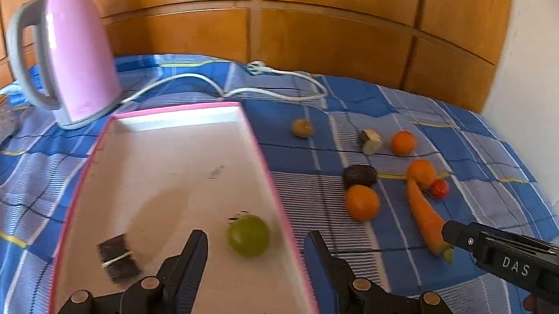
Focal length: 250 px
Prompt: In standard image coordinates, where y grows downward, which of the small brown kiwi-like fruit seen at [302, 128] or the round green fruit seen at [248, 234] has the larger y value?
Response: the round green fruit

Prompt: At a constant speed, which of the round green fruit seen at [248, 234] or the small brown kiwi-like fruit seen at [302, 128] would the camera reach later if heading straight for it?
Response: the small brown kiwi-like fruit

Prompt: If the small brown kiwi-like fruit seen at [302, 128] were put where the round green fruit seen at [248, 234] is and the round green fruit seen at [248, 234] where the small brown kiwi-like fruit seen at [302, 128] is, would the round green fruit seen at [248, 234] be moving away from the camera?
Response: yes

Prompt: When swapping the round green fruit seen at [248, 234] and the small red tomato seen at [437, 191], which object travels toward the right of the frame: the round green fruit seen at [248, 234] or the small red tomato seen at [437, 191]?
Response: the round green fruit

